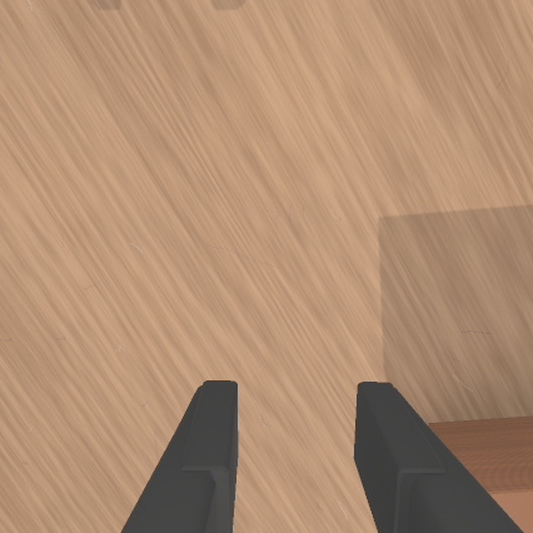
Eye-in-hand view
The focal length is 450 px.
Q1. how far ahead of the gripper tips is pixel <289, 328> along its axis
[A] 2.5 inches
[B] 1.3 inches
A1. [A] 2.5 inches

